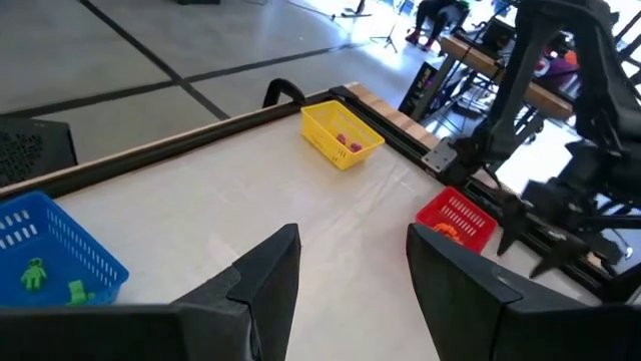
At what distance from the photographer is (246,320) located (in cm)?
5.7

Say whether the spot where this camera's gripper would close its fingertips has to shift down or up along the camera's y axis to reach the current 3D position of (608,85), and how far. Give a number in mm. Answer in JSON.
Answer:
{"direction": "up", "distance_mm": 163}

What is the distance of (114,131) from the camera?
5.108ft

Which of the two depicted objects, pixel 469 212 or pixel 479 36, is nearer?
pixel 469 212

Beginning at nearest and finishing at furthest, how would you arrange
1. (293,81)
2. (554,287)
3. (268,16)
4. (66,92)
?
(554,287)
(66,92)
(293,81)
(268,16)

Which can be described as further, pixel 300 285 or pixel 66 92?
pixel 66 92

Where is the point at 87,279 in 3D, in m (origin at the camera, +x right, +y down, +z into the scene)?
(-0.254, 0.103, 0.345)

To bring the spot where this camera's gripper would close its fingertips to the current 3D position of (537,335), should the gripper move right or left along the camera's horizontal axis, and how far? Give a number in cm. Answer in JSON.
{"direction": "right", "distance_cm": 2.3}

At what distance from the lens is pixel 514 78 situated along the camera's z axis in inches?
23.98

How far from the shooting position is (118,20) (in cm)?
229.1

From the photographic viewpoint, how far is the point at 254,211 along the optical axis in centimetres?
50.8

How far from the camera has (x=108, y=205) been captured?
429 millimetres

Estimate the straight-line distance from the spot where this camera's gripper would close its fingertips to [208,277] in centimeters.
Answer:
35.1

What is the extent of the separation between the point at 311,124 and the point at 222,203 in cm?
25.0

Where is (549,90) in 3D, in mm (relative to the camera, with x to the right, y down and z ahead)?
(1156, -473, 1645)

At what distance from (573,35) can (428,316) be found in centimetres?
63.8

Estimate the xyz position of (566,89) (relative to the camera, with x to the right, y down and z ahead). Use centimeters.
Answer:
(128.1, -49.3, 169.4)

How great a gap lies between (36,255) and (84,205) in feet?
0.282

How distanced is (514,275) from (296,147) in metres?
0.601

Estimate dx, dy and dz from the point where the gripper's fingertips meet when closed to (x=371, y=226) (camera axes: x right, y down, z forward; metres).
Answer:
(0.073, 0.056, 0.462)

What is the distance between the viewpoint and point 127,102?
173.1 centimetres

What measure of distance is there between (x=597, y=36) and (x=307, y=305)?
0.582 metres

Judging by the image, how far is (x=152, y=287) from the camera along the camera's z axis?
37.6 cm

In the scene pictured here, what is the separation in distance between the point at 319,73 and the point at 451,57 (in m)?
1.230

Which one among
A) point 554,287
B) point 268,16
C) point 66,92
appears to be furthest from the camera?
point 268,16

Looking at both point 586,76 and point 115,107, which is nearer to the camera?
point 586,76

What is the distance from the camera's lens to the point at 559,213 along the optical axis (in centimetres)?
46.2
